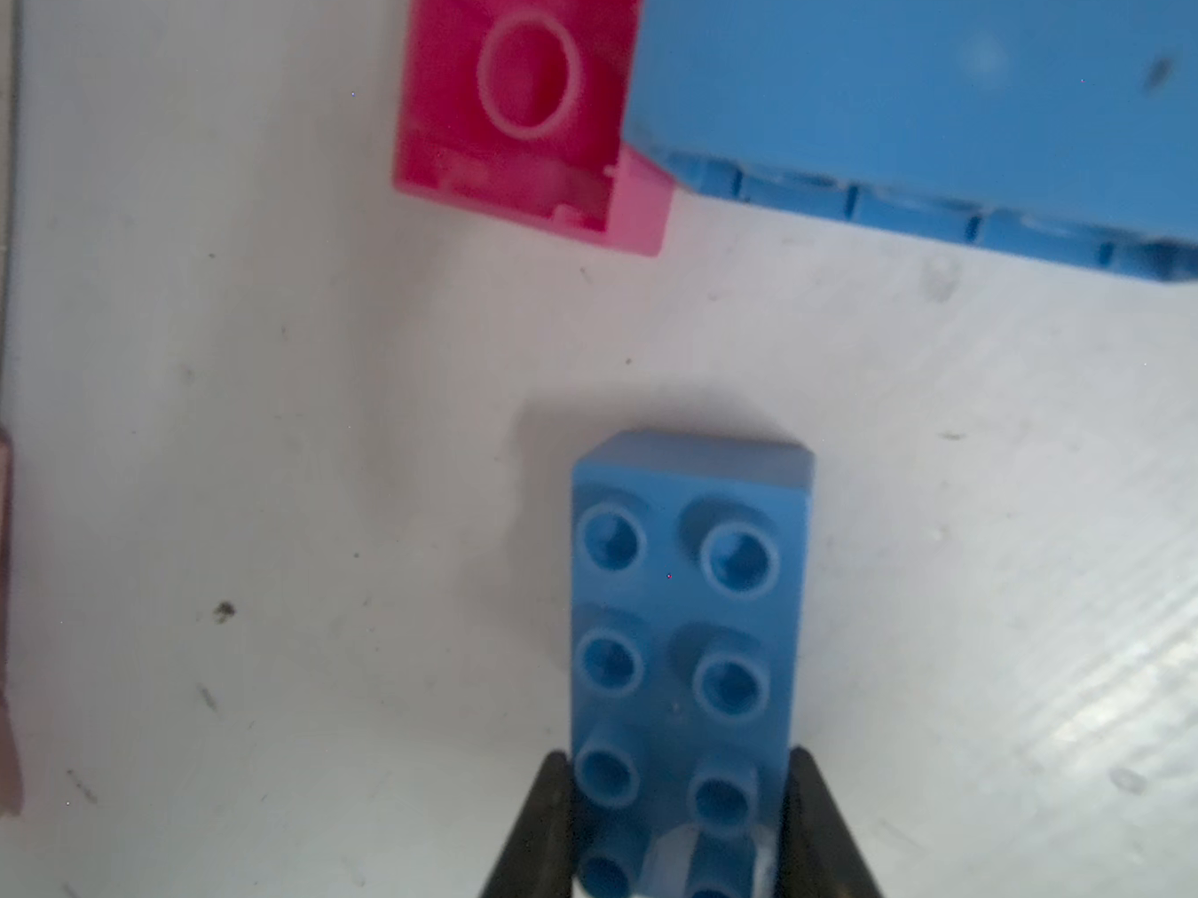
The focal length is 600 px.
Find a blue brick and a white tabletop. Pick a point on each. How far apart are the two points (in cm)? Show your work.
Blue brick: pixel (690, 615), depth ≈ 7.9 cm
White tabletop: pixel (1165, 561), depth ≈ 8.2 cm
Offset across the image ≈ 6.5 cm
Depth offset = 8.2 - 7.9 = 0.3 cm
Total distance = √(offset across the image² + depth offset²) = √(6.5² + 0.3²) = 6.5 cm
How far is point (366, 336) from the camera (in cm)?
11.1
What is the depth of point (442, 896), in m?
0.131
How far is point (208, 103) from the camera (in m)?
0.112
